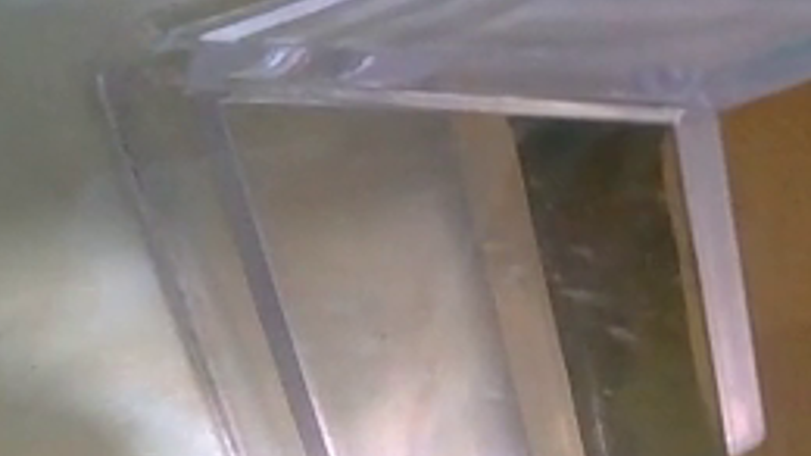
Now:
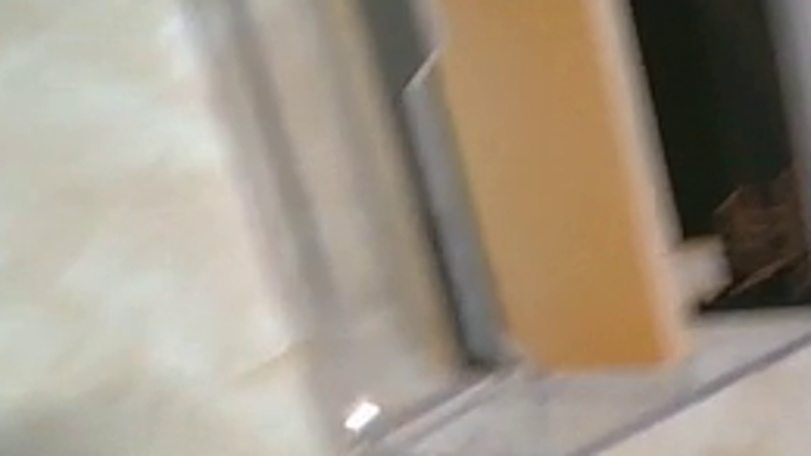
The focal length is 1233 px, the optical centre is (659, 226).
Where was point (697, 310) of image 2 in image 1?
out of view
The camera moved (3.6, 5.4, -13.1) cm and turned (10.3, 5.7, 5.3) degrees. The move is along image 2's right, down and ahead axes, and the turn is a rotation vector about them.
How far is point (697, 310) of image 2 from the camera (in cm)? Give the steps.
Same point in image 1: out of view, so can't triangulate
Depth by eye ≈ 24.7 cm
